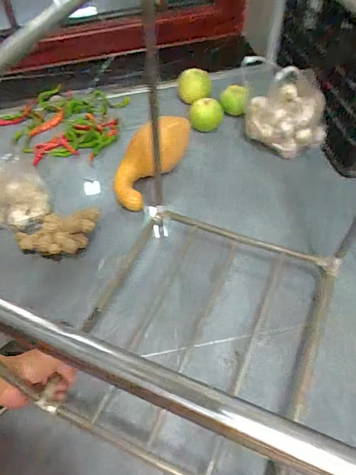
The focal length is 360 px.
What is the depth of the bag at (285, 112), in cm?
83.8
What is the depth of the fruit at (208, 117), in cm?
93.2
